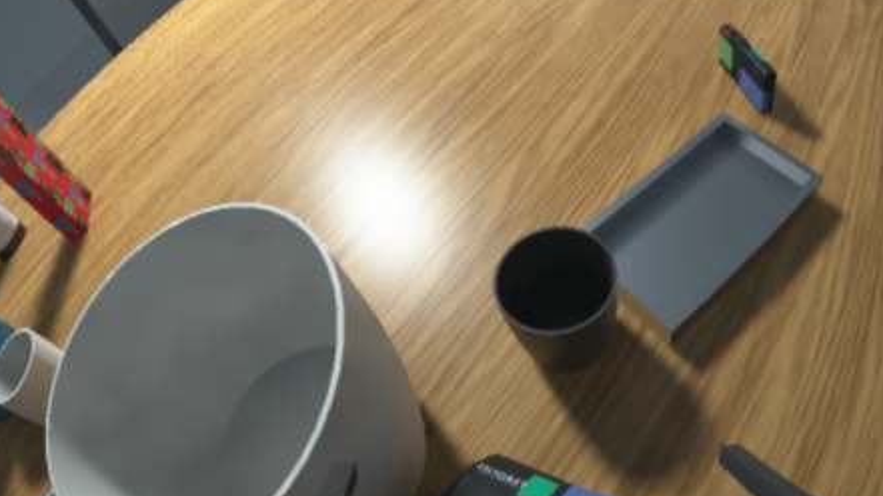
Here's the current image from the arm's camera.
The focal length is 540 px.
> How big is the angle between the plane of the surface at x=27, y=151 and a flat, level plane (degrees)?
90 deg
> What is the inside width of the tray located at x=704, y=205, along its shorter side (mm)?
58 mm
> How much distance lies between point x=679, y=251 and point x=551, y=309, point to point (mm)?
68 mm
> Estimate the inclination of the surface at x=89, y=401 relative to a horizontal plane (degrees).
88 deg
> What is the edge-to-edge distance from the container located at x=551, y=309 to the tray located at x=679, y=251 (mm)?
6 mm
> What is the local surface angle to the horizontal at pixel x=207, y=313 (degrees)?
84 deg
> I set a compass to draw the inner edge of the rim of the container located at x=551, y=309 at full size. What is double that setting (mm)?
46 mm
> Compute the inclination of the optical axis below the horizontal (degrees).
50 deg
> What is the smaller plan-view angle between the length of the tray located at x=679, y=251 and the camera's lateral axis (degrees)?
32 deg
